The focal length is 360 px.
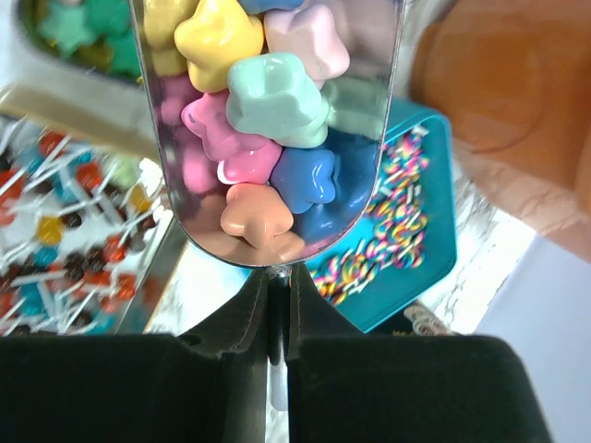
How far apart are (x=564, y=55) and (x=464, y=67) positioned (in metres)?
0.07

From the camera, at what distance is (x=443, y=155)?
290 mm

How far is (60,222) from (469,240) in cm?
43.3

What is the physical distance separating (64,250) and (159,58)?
20.3cm

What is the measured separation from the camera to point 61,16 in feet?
0.57

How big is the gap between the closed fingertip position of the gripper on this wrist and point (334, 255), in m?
0.21

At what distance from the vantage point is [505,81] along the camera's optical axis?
0.21 meters

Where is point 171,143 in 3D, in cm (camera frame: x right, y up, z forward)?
(-3.4, 2.1, 9.7)

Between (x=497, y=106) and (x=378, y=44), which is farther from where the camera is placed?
(x=497, y=106)

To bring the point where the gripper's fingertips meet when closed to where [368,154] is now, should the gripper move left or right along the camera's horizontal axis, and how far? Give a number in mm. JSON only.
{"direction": "right", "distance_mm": 26}

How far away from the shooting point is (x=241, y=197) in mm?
109

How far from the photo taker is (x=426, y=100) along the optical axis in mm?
284

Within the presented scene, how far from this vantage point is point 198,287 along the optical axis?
12.22 inches

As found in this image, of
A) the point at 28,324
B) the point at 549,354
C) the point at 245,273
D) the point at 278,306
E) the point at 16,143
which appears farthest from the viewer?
the point at 549,354

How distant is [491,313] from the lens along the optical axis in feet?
1.90

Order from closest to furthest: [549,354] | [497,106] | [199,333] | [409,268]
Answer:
[199,333] → [497,106] → [409,268] → [549,354]

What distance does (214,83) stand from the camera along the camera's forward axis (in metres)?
0.09

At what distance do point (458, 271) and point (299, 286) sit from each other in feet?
1.40

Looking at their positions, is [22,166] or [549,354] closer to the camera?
[22,166]

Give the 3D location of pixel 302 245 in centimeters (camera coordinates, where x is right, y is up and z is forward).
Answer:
(0.1, -0.7, 11.5)

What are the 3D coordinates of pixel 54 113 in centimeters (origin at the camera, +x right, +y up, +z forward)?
(-12.3, 5.5, 18.0)

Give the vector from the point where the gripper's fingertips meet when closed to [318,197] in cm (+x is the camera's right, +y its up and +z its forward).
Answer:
(1.2, 2.7, -3.8)

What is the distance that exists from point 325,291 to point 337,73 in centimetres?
29.6

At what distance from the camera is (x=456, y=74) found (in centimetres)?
24.7

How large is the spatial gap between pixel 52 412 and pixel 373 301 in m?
0.36

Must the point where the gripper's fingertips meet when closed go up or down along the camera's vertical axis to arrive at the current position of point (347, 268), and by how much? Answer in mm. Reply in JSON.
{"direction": "down", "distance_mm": 24}

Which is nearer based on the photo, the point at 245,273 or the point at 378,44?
the point at 378,44
